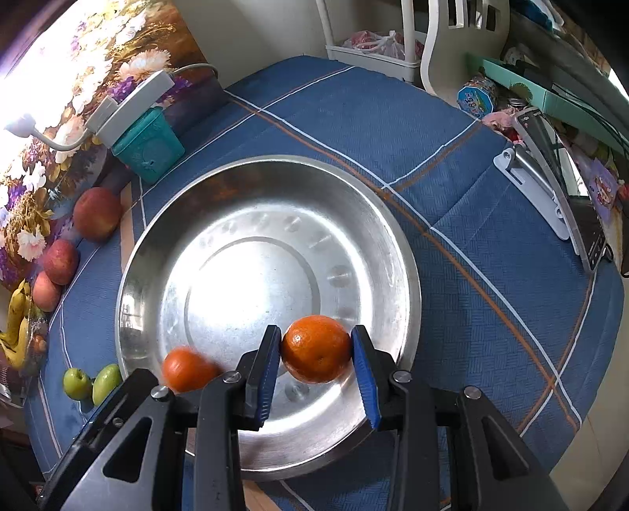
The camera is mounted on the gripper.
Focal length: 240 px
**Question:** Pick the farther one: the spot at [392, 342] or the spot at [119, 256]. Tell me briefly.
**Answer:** Probably the spot at [119, 256].

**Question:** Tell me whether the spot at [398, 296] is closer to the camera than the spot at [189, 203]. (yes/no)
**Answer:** Yes

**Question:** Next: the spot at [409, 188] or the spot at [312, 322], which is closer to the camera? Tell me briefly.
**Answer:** The spot at [312, 322].

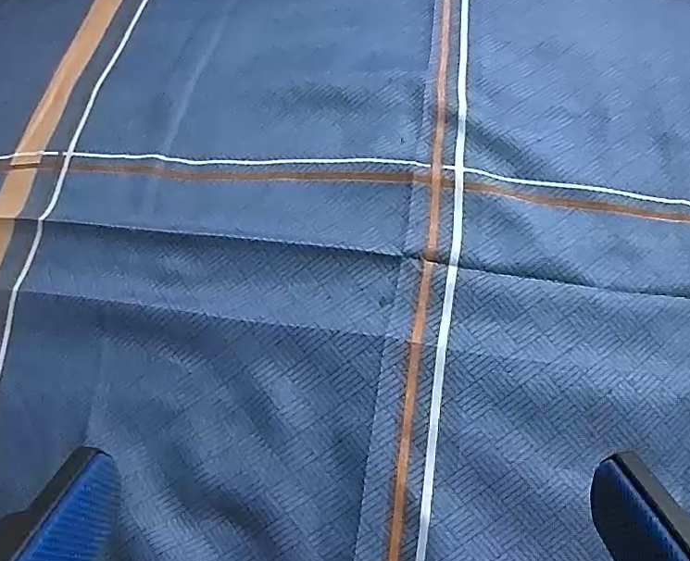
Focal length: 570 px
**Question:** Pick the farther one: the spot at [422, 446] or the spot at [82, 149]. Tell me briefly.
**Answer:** Probably the spot at [82, 149].

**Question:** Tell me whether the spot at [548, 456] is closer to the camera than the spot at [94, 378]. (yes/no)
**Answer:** Yes

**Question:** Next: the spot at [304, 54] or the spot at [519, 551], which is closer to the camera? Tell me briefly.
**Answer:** The spot at [519, 551].

